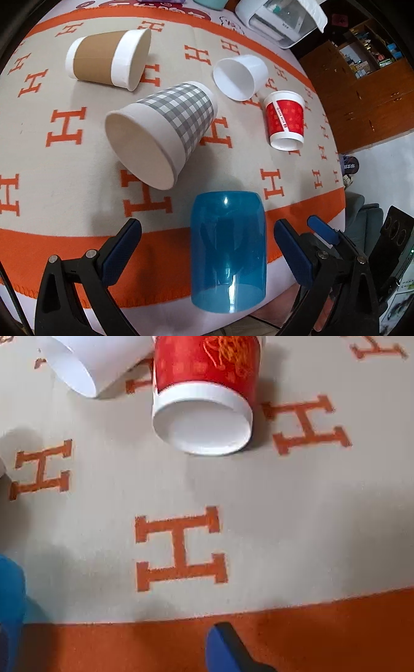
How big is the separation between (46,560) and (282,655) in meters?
0.14

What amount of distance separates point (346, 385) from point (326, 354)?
0.04m

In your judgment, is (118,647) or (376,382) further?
(376,382)

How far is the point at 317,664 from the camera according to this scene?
152 mm

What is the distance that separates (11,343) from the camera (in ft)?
1.13

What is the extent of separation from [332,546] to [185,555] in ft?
0.25

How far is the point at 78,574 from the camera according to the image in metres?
0.19

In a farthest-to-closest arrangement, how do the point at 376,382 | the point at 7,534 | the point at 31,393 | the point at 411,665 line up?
the point at 31,393 → the point at 376,382 → the point at 7,534 → the point at 411,665

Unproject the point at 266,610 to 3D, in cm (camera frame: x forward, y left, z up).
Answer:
(16.9, -2.9, -4.8)

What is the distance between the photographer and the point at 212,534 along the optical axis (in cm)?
19.3

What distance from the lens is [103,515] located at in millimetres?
208

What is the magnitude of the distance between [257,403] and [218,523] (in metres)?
0.09

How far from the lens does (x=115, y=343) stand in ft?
0.77

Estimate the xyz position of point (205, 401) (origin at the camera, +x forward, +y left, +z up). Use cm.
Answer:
(17.8, 0.0, 4.9)

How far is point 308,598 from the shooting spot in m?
0.17

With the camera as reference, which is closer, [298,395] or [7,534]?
[7,534]

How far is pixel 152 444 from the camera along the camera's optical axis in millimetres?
231

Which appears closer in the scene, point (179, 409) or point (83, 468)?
point (179, 409)

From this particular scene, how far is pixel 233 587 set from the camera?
0.18 meters

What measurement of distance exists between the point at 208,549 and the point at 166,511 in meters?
0.03

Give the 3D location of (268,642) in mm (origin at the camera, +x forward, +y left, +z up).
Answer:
(161, -30, -61)

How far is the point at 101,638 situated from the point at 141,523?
65mm

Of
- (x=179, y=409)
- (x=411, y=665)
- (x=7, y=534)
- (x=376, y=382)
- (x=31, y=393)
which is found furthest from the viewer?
(x=31, y=393)
